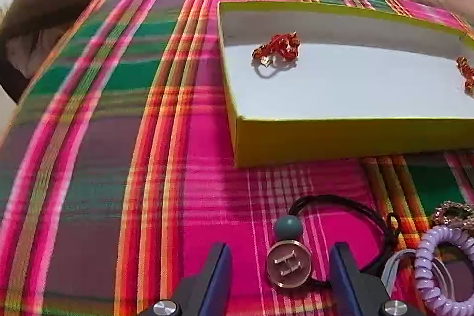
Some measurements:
how wide the round copper-coloured disc is?
1.9 centimetres
How far away from the viewer does the round copper-coloured disc sit?
[A] 8.3 centimetres
[B] 5.7 centimetres
[C] 3.8 centimetres
[D] 12.3 centimetres
D
Compute the depth of the teal bead in camera coordinates.
[A] 29.9 centimetres
[B] 19.7 centimetres
[C] 13.0 centimetres
[D] 8.6 centimetres
C
